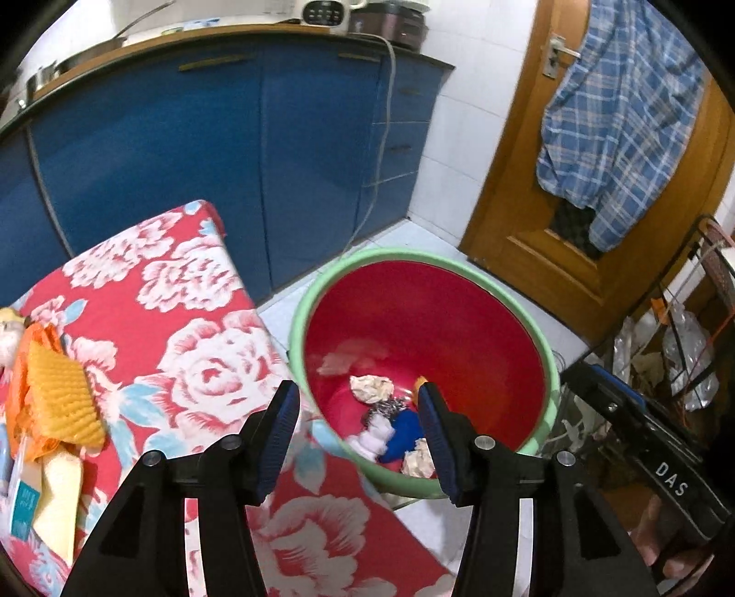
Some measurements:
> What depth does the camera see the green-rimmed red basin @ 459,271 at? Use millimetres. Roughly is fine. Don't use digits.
three hundred four millimetres
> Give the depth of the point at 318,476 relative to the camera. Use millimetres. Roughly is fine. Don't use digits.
one hundred forty-two millimetres
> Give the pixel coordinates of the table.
192,294
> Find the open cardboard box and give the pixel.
not in this picture
